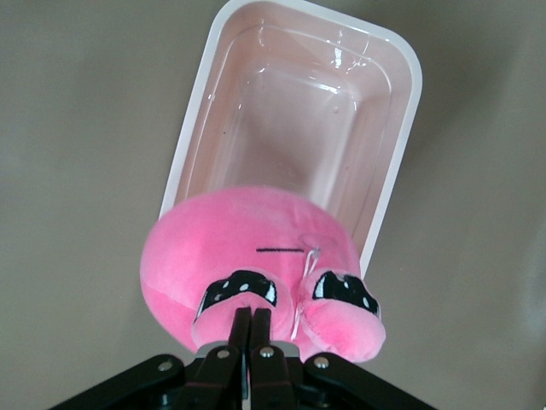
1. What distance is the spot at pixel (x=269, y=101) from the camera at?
47.3 cm
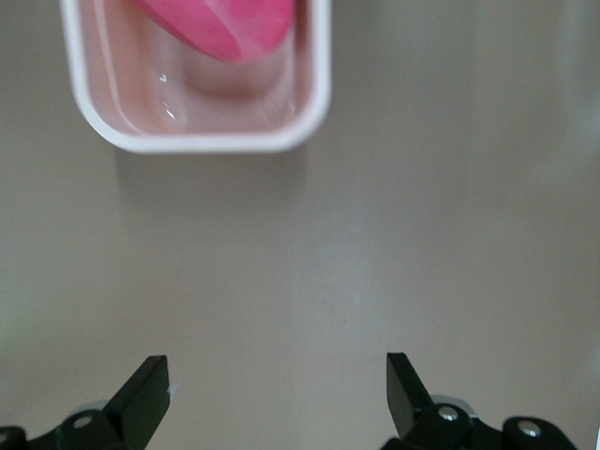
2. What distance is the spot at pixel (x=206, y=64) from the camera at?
46.0 cm
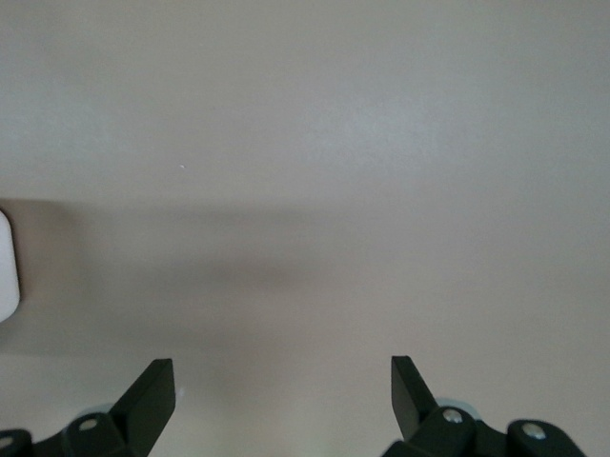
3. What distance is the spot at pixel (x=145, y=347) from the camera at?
61.0 cm
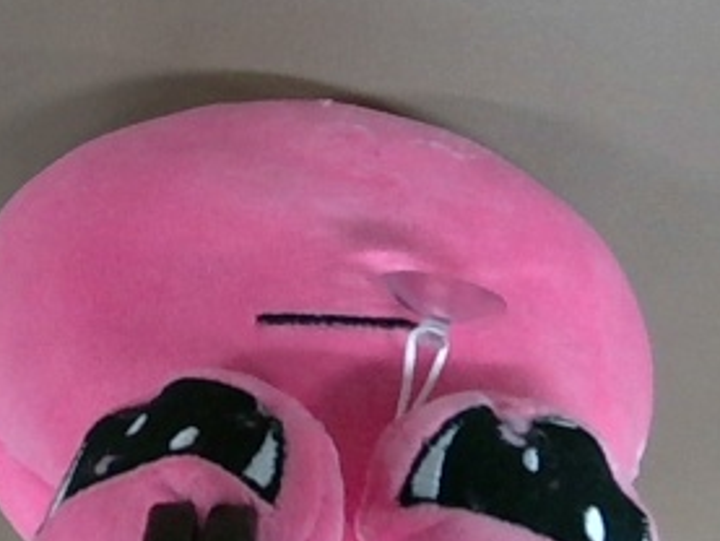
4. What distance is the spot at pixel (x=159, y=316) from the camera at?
21.4 cm
